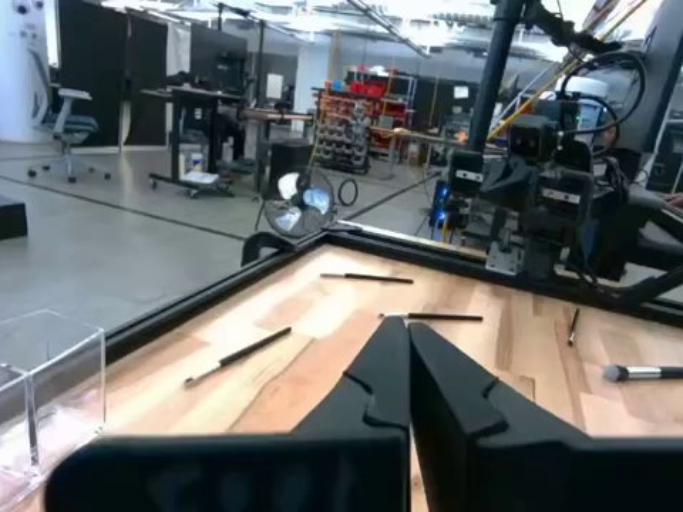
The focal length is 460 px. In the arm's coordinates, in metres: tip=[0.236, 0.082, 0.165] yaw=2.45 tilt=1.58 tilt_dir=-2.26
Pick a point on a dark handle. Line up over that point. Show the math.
Dark handle: pixel (282, 333)
Going straight down, the gripper lands: below the picture
Offset right in the picture ≈ -0.068 m
Offset up in the picture ≈ 0.261 m
Picture right, in the arm's axes = (cos(yaw), sin(yaw)) = (cos(2.45), sin(2.45)) = (-0.770, 0.638)
Picture up, in the arm's axes = (-sin(yaw), cos(yaw)) = (-0.638, -0.770)
Move = offset right × picture right + offset up × picture up = -0.068 × (-0.770, 0.638) + 0.261 × (-0.638, -0.770) = (-0.114, -0.244) m
Target = tip + move = (0.236, 0.082) + (-0.114, -0.244) = (0.122, -0.162) m
Distance to move = √((-0.114)² + (-0.244)²) = 0.269 m
Lined up already (within 0.02 m)? 0.269 ≥ 0.02, so no
